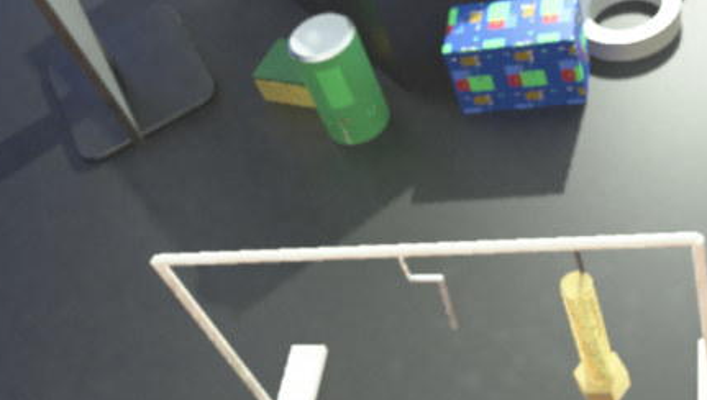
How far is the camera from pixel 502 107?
104.2cm

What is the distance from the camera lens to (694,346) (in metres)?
0.807

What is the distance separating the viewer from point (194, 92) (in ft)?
3.947

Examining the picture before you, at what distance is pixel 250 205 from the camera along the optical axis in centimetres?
107.2

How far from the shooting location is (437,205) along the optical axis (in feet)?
3.253

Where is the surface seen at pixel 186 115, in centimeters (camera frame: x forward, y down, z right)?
(119.2, -9.2, -18.3)

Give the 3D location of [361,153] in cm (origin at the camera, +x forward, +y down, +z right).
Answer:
(107.0, -4.7, 0.8)

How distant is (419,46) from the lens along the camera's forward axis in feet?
3.535

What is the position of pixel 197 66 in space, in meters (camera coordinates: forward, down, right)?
(1.233, -0.152, -0.176)

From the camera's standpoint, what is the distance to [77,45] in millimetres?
880

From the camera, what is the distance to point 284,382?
0.900m

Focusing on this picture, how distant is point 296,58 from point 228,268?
0.688 feet

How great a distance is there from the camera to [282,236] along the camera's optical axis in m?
1.029
